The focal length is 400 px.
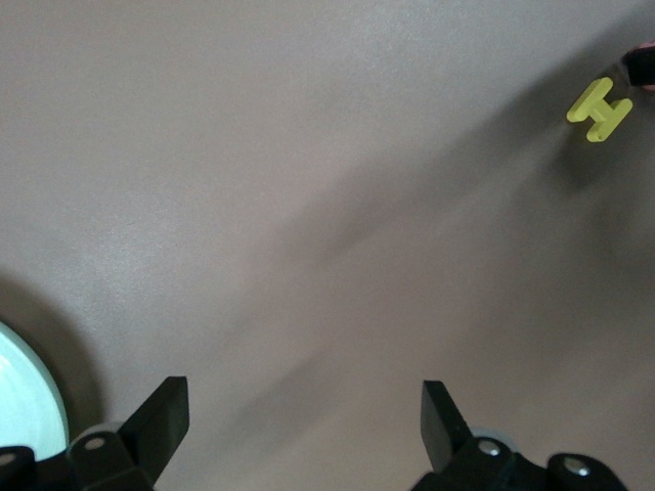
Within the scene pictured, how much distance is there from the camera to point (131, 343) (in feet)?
0.845

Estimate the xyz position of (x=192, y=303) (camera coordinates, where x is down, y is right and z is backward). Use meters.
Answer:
(0.035, -0.089, -0.257)

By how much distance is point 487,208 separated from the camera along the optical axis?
0.267m

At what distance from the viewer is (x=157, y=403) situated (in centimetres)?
12.7

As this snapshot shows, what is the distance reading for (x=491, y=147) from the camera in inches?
10.23

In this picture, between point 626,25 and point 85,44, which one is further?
point 626,25

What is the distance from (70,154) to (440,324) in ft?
0.855

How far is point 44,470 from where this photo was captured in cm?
10.0

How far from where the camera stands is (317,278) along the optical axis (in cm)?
26.3

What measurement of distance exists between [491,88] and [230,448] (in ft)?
0.989

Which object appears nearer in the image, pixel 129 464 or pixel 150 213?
pixel 129 464

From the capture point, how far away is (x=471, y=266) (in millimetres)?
273

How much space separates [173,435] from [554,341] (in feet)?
0.884

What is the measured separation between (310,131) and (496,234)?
144 millimetres

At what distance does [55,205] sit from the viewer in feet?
0.779

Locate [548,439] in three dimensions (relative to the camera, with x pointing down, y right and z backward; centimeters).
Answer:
(14.8, 17.0, -30.7)

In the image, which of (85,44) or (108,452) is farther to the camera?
(85,44)

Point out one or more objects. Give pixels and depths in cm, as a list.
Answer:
- green plate [20, 404]: 25.0 cm
